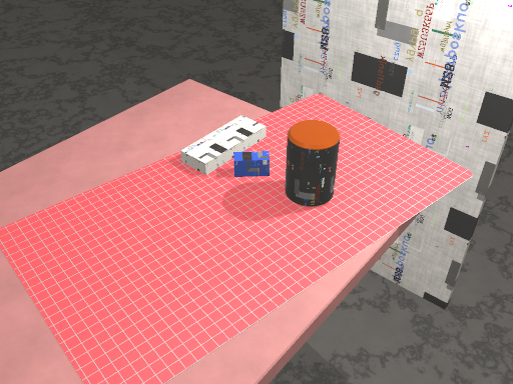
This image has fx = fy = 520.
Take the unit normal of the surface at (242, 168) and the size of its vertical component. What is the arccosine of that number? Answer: 90 deg
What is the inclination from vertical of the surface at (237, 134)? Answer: 90 deg
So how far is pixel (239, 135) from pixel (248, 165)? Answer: 8.6cm
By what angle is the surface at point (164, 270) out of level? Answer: 0 deg
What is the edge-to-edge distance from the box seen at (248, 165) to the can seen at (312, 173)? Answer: 3.7cm
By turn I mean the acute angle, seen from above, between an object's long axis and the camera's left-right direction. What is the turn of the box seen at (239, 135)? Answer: 49 deg
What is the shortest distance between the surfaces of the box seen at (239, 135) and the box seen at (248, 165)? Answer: 2.0cm
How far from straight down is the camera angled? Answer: 51 deg
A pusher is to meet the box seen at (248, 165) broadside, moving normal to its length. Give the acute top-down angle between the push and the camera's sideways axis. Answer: 87 deg
